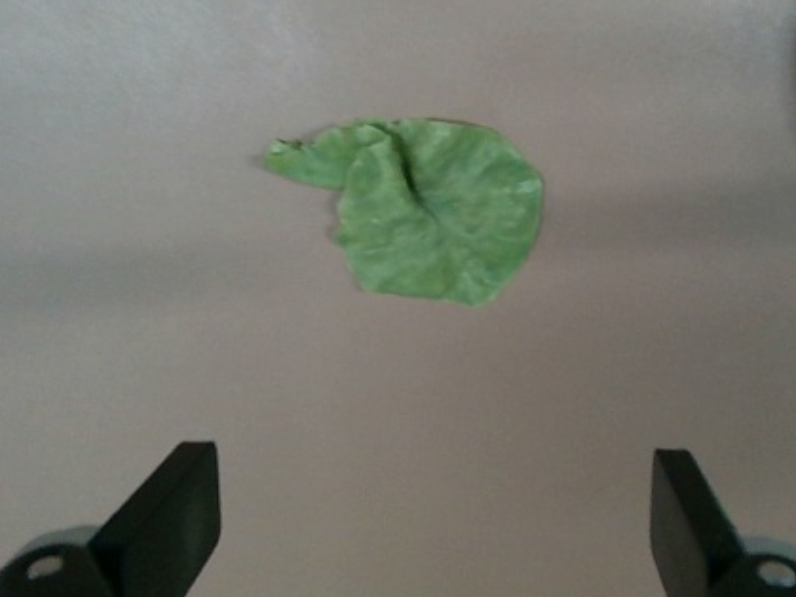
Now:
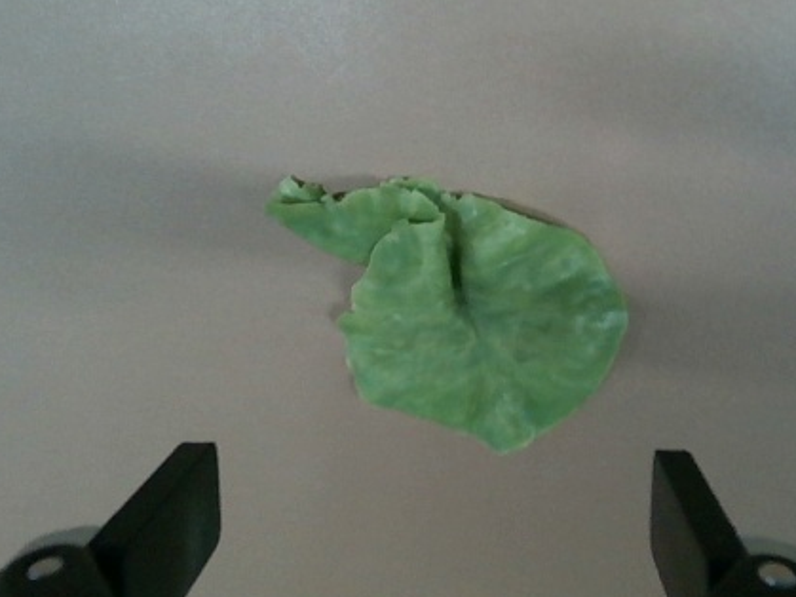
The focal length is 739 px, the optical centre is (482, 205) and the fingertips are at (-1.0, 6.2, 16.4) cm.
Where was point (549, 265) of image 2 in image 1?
[475, 156]
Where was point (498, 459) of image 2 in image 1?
[474, 312]
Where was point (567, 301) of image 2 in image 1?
[493, 179]
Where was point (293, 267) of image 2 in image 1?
[291, 204]
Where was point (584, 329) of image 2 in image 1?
[511, 196]
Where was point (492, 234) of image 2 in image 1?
[427, 141]
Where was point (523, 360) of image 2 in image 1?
[473, 231]
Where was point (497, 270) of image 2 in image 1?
[437, 168]
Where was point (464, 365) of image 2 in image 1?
[432, 246]
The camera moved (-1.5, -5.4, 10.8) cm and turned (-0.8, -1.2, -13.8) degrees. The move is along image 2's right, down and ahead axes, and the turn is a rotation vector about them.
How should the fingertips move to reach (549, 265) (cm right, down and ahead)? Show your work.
Match in image 1: (475, 156)
Lens distortion: small
Without the rotation = (475, 156) rotated by (0.8, 1.2, 13.8) degrees = (503, 147)
Disparity in y = 147 - 265 = -118 px
Pixels from centre = 147 - 205 = -58 px
Depth = (focal length · move down - pixels from centre · move ahead) / disparity = (739 · (-5.4) - (-58) · 10.8) / (-118) = (-3990.6 - (-626.4)) / (-118) = -3364.2 / (-118) = 28.5 cm
Right of the camera = (x - centre x) · depth / focal length = (549 - 482) · 28.5 / 739 = 2.6 cm
Down from the camera = (y - centre y) · depth / focal length = (265 - 205) · 28.5 / 739 = 2.3 cm
From the fingertips = (right, down, depth) - fingertips = (2.6, 2.3, 28.5) - (-1.0, 6.2, 16.4) = (3.6, -3.9, 12.1) cm
Between the fingers? no
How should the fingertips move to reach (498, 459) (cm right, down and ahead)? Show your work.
Match in image 1: (474, 312)
Lens distortion: small
Without the rotation = (474, 312) rotated by (0.8, 1.2, 13.8) degrees = (465, 298)
Disparity in y = 298 - 459 = -161 px
Pixels from centre = 298 - 205 = 93 px
Depth = (focal length · move down - pixels from centre · move ahead) / disparity = (739 · (-5.4) - 93 · 10.8) / (-161) = (-3990.6 - 1004.4) / (-161) = -4995 / (-161) = 31.0 cm
Right of the camera = (x - centre x) · depth / focal length = (498 - 482) · 31.0 / 739 = 0.7 cm
Down from the camera = (y - centre y) · depth / focal length = (459 - 205) · 31.0 / 739 = 10.7 cm
From the fingertips = (right, down, depth) - fingertips = (0.7, 10.7, 31.0) - (-1.0, 6.2, 16.4) = (1.7, 4.5, 14.6) cm
Between the fingers? no
